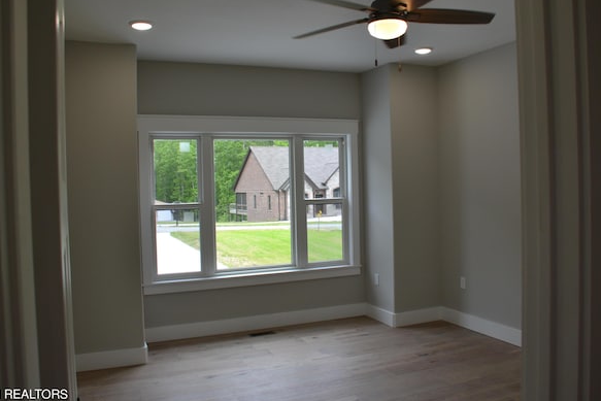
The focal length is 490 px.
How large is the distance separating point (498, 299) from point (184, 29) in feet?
11.9

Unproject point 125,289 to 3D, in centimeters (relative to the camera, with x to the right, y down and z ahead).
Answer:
(-147, 75, 414)

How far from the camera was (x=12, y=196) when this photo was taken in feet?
1.80

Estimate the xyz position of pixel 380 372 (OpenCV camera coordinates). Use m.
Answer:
(0.63, 1.35, 3.86)

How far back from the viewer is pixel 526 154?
0.82 meters

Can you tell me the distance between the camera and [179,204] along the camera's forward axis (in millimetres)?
4903

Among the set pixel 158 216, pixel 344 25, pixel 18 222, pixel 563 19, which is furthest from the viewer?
pixel 158 216

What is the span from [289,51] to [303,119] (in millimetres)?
956

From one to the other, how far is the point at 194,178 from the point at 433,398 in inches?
120

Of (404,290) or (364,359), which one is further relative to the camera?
(404,290)

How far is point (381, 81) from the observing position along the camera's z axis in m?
5.11

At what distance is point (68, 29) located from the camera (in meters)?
3.61

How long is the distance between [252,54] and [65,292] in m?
4.08

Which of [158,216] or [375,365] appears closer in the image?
[375,365]

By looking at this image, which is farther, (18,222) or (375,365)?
(375,365)

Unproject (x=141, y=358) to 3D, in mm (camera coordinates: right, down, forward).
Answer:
(-1344, 1335, 4171)

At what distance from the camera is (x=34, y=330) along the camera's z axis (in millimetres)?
612

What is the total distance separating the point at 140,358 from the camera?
4.17m

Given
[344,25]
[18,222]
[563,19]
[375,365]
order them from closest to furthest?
1. [18,222]
2. [563,19]
3. [344,25]
4. [375,365]

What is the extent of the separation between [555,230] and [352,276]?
15.9ft

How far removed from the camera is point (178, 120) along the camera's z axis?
187 inches

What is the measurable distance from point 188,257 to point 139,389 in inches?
61.2

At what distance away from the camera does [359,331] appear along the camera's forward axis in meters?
4.95
